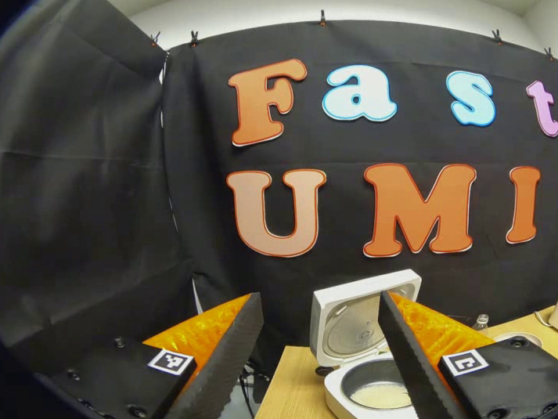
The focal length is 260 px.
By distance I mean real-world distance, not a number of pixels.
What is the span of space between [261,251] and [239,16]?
1098 millimetres

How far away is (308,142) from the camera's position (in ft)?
2.379

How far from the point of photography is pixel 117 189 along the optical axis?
0.623 m

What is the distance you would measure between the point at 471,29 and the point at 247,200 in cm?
117.8

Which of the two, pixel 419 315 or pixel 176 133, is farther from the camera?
pixel 176 133

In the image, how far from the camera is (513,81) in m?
0.464

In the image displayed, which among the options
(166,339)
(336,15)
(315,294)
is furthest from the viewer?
(336,15)

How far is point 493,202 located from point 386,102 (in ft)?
1.636

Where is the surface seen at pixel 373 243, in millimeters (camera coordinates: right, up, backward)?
(274, -118, -688)

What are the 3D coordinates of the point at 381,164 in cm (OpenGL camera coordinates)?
(29.1, 14.4, -65.9)

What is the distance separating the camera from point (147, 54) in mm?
725

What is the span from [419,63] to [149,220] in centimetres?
105.8

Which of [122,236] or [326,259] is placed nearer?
[122,236]

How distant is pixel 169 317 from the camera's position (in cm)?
68.7

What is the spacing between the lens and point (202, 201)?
2.874ft

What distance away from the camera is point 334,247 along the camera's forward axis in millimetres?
737

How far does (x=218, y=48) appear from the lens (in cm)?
79.3

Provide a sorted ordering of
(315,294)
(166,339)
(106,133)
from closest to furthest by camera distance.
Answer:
(166,339) → (315,294) → (106,133)

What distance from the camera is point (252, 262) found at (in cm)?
84.9

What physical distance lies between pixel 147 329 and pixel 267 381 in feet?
2.769

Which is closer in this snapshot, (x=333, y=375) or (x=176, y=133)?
(x=333, y=375)

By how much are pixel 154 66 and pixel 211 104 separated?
0.385m

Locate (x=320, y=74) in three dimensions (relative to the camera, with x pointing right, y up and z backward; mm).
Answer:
(120, 497, -692)
